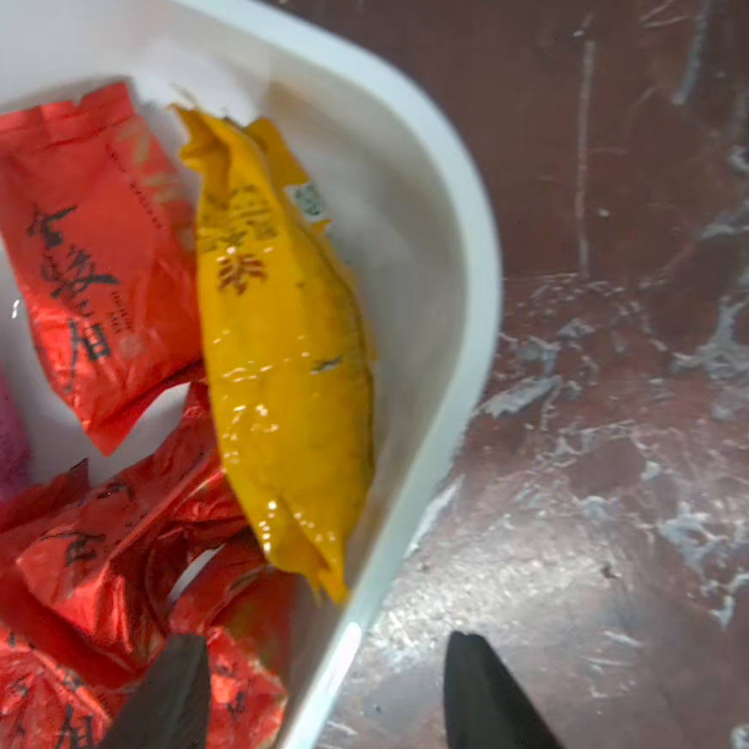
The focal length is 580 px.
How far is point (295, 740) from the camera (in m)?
0.123
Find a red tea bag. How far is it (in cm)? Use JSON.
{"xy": [71, 172], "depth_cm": 16.9}
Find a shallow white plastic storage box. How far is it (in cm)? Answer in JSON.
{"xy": [31, 14], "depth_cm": 14.4}
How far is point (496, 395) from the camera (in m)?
0.172
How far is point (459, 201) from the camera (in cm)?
10.8
